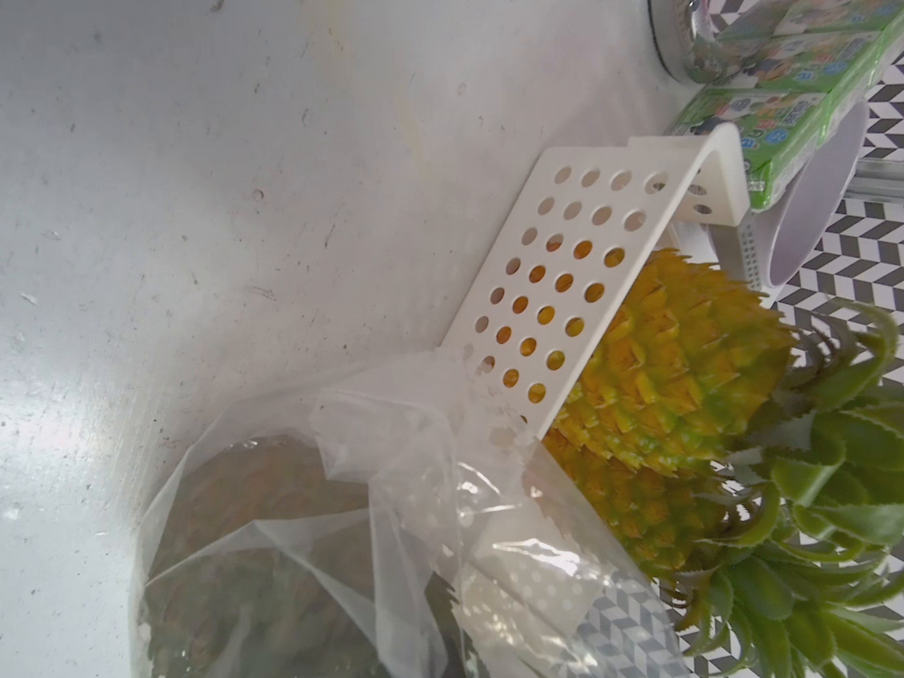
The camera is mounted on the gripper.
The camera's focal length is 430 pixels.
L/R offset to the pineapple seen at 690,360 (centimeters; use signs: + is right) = 12
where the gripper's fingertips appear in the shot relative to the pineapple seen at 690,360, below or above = below
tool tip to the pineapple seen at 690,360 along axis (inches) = 4
